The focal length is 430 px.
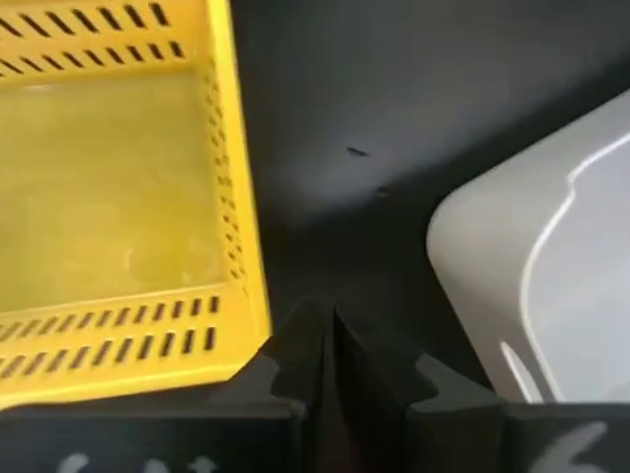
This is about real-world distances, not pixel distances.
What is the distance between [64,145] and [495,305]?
0.537ft

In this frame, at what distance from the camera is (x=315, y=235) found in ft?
0.601

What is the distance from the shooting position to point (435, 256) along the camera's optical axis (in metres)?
0.172

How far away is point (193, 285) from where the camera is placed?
7.03 inches

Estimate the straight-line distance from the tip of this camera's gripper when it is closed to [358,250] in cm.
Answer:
8.0

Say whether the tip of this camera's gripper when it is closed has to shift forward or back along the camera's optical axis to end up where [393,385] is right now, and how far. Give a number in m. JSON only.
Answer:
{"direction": "back", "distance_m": 0.047}

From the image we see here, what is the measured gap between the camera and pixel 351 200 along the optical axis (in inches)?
7.17

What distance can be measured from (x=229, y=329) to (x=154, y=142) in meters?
0.081

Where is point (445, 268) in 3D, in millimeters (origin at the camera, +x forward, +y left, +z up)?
(160, -48, -12)

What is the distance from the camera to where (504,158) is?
18.7 cm

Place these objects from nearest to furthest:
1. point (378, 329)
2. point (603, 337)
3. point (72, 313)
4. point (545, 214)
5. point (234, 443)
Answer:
point (234, 443) < point (378, 329) < point (545, 214) < point (72, 313) < point (603, 337)

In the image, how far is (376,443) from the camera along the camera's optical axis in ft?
0.230

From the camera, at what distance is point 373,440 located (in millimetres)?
71

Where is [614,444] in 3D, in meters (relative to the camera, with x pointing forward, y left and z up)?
(0.037, -0.025, -0.018)

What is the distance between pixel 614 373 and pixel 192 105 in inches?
9.00

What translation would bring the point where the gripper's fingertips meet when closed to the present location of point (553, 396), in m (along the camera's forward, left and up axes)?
(0.006, -0.060, -0.022)

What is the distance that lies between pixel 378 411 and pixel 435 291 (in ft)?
0.442

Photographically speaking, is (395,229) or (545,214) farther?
(395,229)

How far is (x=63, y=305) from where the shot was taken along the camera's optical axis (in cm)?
17.4

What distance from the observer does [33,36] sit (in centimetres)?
12.3

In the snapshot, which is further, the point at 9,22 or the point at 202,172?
the point at 202,172

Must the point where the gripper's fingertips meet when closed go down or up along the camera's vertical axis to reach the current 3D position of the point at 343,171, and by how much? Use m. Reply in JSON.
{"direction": "up", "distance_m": 0.047}

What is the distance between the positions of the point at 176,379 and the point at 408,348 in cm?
7.8

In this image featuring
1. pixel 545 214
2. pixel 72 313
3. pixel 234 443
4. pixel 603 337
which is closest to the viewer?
pixel 234 443

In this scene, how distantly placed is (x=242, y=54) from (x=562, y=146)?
0.121 meters

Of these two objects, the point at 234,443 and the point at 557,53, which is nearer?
the point at 234,443

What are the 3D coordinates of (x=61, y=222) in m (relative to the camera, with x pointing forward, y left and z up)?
(0.167, 0.104, 0.006)
